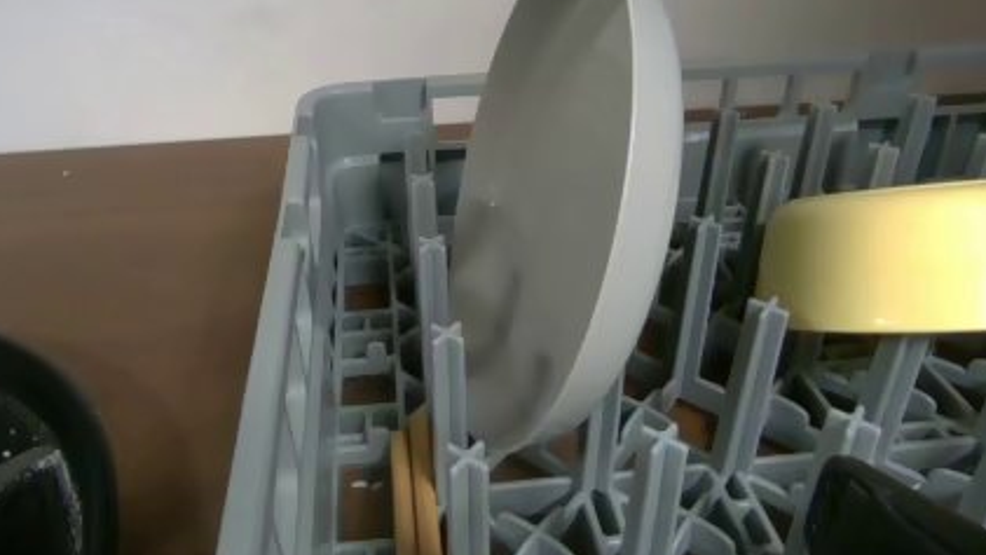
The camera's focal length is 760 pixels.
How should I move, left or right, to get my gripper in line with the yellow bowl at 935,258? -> right
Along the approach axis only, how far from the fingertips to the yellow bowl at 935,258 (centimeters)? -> about 15.1 cm
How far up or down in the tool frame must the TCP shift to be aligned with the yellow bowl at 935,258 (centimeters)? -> down by 4.6 cm
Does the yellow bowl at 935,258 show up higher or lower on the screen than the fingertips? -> higher
